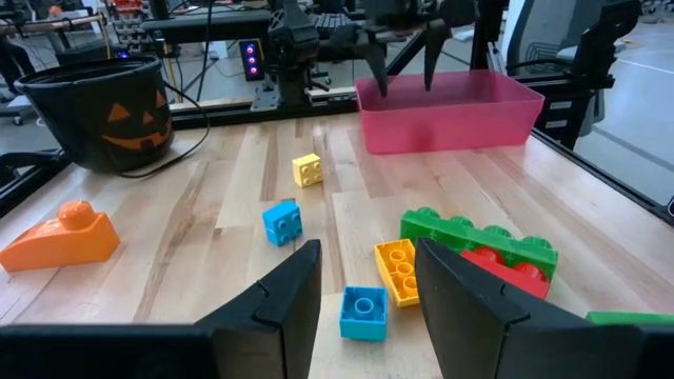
> To reach where the small yellow brick at (308, 172) sits, must the small blue brick at (363, 312) move closer to the camera or farther from the camera? Answer in JSON.
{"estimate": "farther"}
> The long green brick at (453, 232) stays where it is. Does the small yellow brick at (308, 172) need to be moved left or right to reach it? Answer in JSON.
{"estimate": "right"}
> Which is it for the long green brick at (453, 232) to reach the small yellow brick at (308, 172): farther from the camera, or closer to it? Answer in JSON.
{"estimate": "farther"}
> Relative to where the long green brick at (453, 232) is in the frame, is the small blue brick at (363, 312) up or down? Answer in JSON.
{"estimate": "down"}
> Relative to the photo, should the small blue brick at (363, 312) be pushed down or up so it arrives at the small yellow brick at (308, 172)? Answer in JSON.
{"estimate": "up"}
